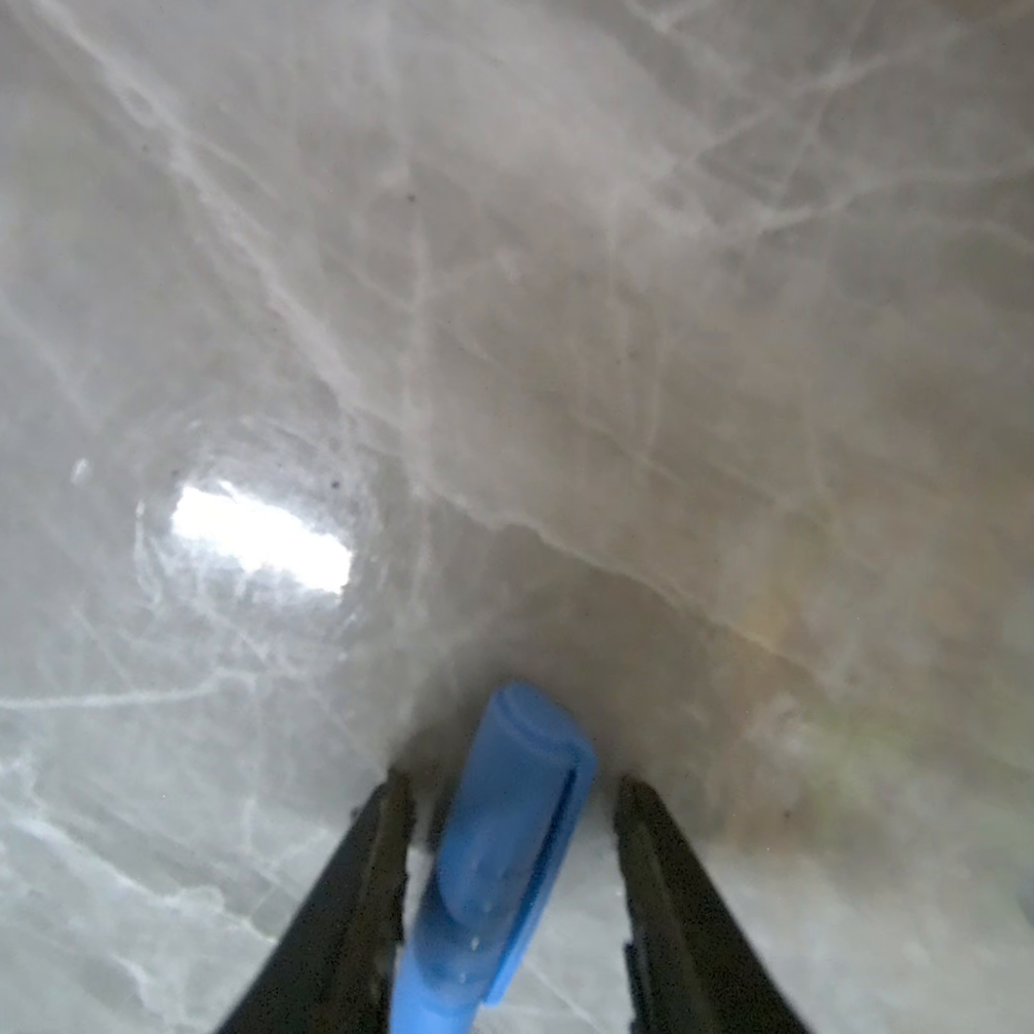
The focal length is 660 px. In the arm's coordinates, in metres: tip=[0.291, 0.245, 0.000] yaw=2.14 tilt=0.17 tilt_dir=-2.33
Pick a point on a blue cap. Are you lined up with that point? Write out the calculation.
Blue cap: at (527, 775)
Spot straight below the gripper: (502, 822)
Gap right in the picture ≈ 0.004 m
Gap up in the picture ≈ 0.013 m
Picture right, in the arm's axes = (cos(yaw), sin(yaw)) = (cos(2.14), sin(2.14)) = (-0.539, 0.842)
Picture up, in the arm's axes = (-sin(yaw), cos(yaw)) = (-0.842, -0.539)
Move = gap right × picture right + gap up × picture up = 0.004 × (-0.539, 0.842) + 0.013 × (-0.842, -0.539) = (-0.013, -0.004) m
New position = tip + move = (0.291, 0.245) + (-0.013, -0.004) = (0.278, 0.241) m
Distance to move = √((-0.013)² + (-0.004)²) = 0.014 m
Lined up (within 0.02 m)? 0.014 < 0.02, so yes
